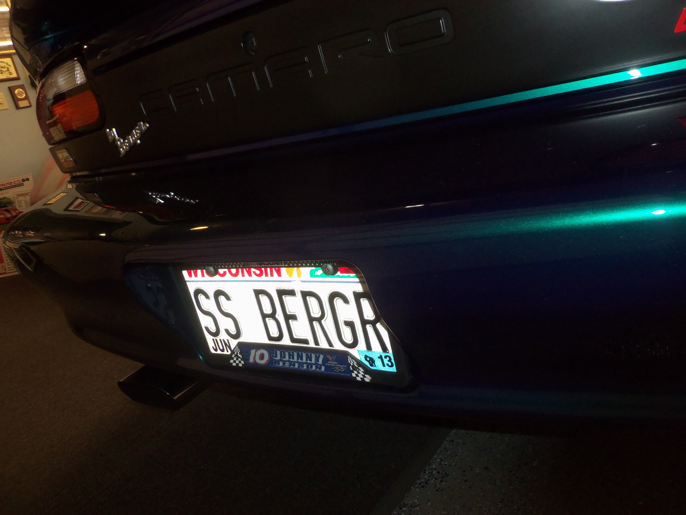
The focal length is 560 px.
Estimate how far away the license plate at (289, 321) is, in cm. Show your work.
Edges: (202, 329), (384, 326)
Actual size ≈ 21.7 cm
Apparent size = √((384 - 202)² + (329 - 326)²) = 182 px
Depth = focal length · actual size / apparent size = 560 · 21.7 / 182 = 66.8 cm
